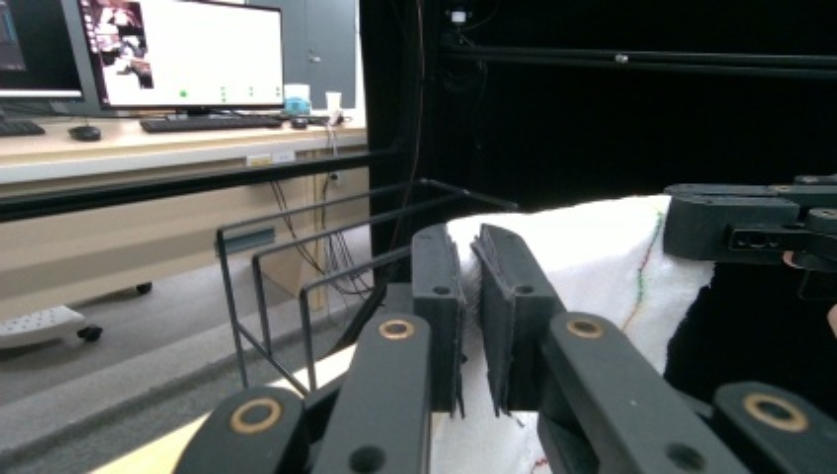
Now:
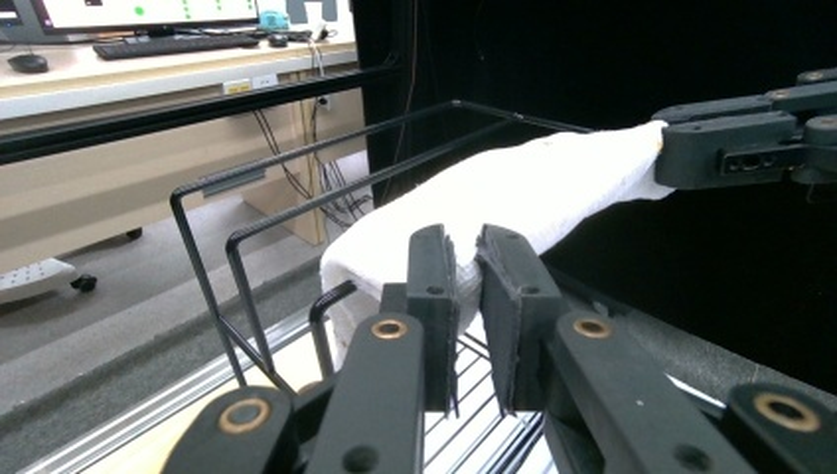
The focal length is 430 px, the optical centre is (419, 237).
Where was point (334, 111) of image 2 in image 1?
[343, 186]
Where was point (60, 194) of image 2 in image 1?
[88, 245]
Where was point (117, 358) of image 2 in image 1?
[110, 408]
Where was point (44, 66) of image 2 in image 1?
[98, 136]
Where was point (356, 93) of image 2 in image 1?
[364, 172]
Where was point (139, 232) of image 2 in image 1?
[148, 287]
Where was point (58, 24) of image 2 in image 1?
[114, 102]
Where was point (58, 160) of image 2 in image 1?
[92, 215]
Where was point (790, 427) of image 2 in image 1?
on the gripper
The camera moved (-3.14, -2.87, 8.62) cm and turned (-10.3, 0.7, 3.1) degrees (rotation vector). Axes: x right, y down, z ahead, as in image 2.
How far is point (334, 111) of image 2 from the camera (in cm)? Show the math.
In image 1: (343, 186)
Lens distortion: small
Without the rotation = (343, 186) rotated by (10.3, -0.7, -3.1) degrees = (330, 109)
Shift in x = 330 - 334 = -4 px, too small to triangulate
Depth ≈ 153.2 cm
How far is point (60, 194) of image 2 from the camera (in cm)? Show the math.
In image 1: (88, 245)
Lens distortion: small
Without the rotation = (88, 245) rotated by (10.3, -0.7, -3.1) degrees = (75, 185)
Shift in x = 75 - 60 = 15 px
Pixels from centre = 75 - 419 = -344 px
Depth = (focal length * move right - pixels from centre * move ahead) / shift = (430 * (-3.14) - (-344) * 8.62) / 15 = (-1350.2 - (-2965.28)) / 15 = 1615.08 / 15 = 107.7 cm
